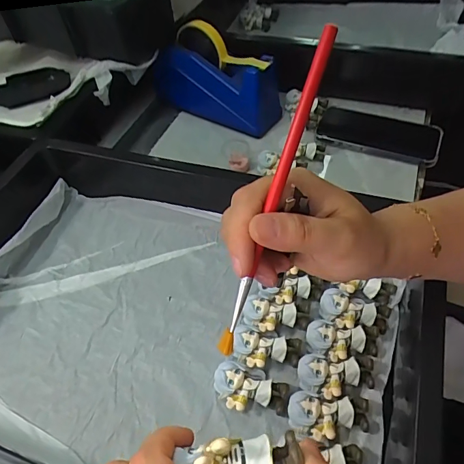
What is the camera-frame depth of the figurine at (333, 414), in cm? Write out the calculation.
Edges: (287, 413), (368, 422)
Actual size across the view ≈ 6.6 cm
Size in the image = √((368 − 287)² + (422 − 413)²) = 81 px
Focal length ≈ 410 px
Distance = focal length × actual size ÷ size in the image = 410 × 6.6 ÷ 81 = 33.4 cm
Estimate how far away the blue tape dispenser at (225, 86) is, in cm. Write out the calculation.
Edges: (162, 52), (281, 116)
Actual size across the view ≈ 20.4 cm
Size in the image = √((281 − 162)² + (116 − 52)²) = 135 px
Distance = focal length × actual size ÷ size in the image = 410 × 20.4 ÷ 135 = 62.0 cm
